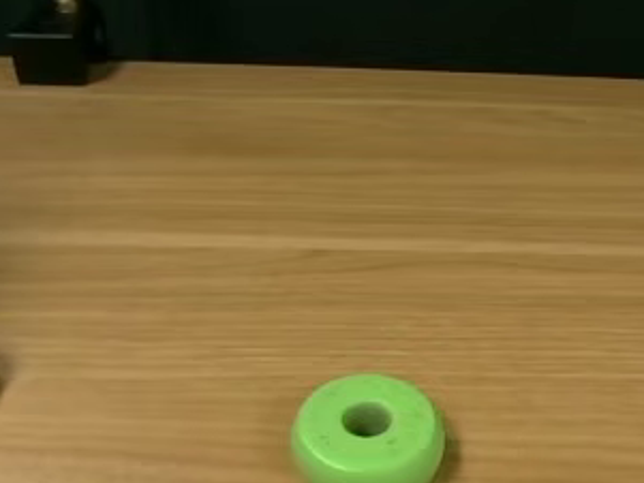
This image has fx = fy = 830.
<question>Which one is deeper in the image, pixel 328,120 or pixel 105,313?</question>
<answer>Pixel 328,120</answer>
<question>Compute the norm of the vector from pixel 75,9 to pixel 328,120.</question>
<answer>8.1 inches</answer>
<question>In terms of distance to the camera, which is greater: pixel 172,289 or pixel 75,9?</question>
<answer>Pixel 75,9</answer>
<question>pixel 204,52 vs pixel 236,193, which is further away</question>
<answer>Pixel 204,52</answer>
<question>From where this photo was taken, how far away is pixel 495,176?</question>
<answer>18.4 inches</answer>
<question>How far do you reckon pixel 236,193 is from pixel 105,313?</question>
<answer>4.4 inches</answer>
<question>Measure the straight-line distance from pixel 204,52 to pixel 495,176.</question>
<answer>13.1 inches</answer>
